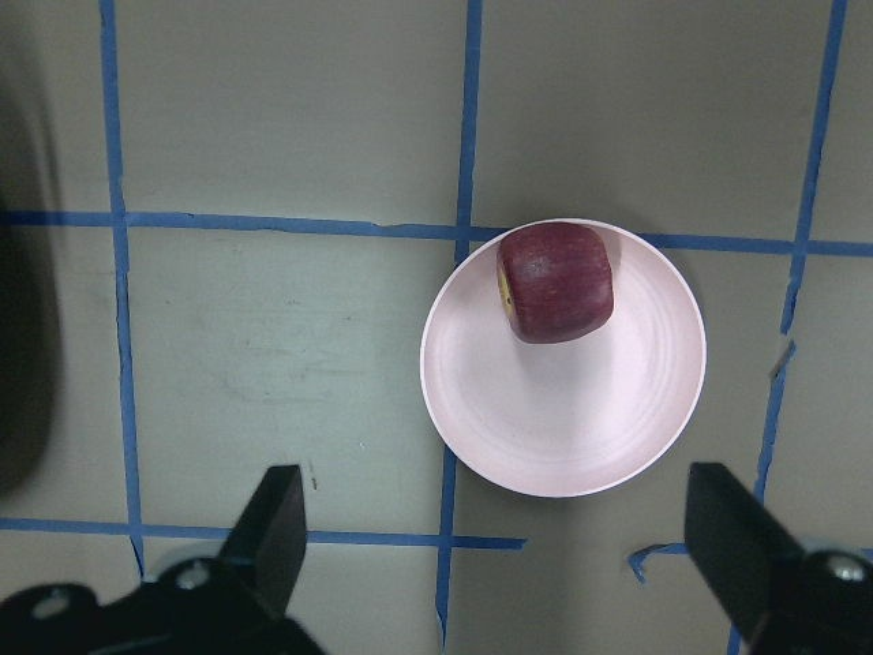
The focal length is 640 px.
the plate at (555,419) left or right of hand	right
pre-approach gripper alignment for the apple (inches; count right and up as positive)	[1.8, 1.2]
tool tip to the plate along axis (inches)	11.9
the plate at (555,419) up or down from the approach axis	down
